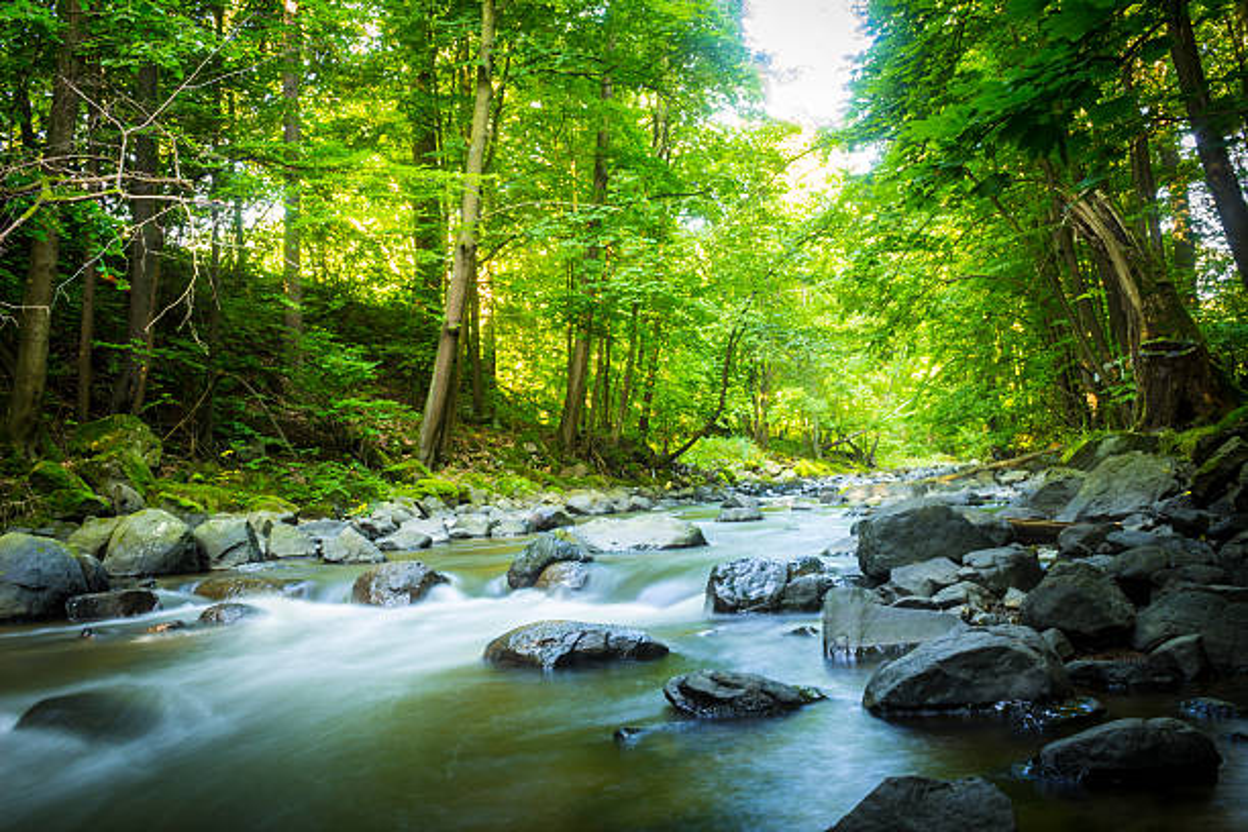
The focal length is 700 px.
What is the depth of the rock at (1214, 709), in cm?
268.9
